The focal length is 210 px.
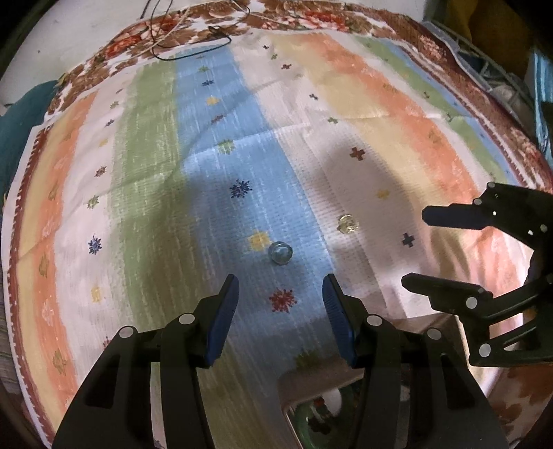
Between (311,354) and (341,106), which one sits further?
(341,106)

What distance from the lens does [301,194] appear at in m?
0.21

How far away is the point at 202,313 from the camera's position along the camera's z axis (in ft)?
0.27

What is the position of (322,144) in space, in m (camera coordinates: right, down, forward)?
(0.050, -0.099, 0.235)

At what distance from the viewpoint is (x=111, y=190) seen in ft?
0.66

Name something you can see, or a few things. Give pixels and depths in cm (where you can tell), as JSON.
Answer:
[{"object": "black cable", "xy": [194, 55]}, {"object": "blue glass ring", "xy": [280, 252]}, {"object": "metal jewelry tray", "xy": [311, 383], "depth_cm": 11.4}, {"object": "striped cloth", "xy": [145, 165], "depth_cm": 21.7}, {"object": "clear yellowish ring", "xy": [347, 224]}]

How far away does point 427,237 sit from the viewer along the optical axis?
0.657 ft

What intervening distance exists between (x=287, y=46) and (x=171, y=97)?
0.28m

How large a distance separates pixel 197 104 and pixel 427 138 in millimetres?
366

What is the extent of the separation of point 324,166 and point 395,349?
0.20 metres

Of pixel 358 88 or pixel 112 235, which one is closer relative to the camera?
pixel 112 235

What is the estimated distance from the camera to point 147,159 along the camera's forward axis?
0.22m

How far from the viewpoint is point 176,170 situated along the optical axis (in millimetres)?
216

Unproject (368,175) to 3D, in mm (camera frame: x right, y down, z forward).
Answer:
(101, -60, 223)

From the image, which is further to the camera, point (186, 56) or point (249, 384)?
point (186, 56)

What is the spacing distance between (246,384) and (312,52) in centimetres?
56.4

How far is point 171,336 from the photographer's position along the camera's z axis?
6.4 cm

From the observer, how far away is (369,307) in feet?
0.57
